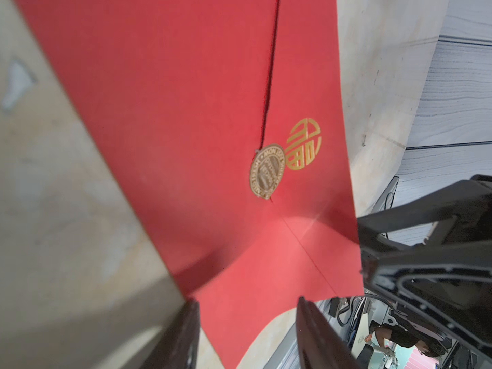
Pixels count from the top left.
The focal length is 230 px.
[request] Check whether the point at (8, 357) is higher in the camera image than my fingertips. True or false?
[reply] false
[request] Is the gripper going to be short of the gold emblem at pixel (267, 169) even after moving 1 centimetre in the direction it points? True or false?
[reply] true
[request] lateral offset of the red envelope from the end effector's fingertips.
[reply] 1.8 centimetres left
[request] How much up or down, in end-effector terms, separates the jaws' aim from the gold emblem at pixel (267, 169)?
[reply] 4.5 centimetres up
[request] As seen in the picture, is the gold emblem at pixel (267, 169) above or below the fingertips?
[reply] above
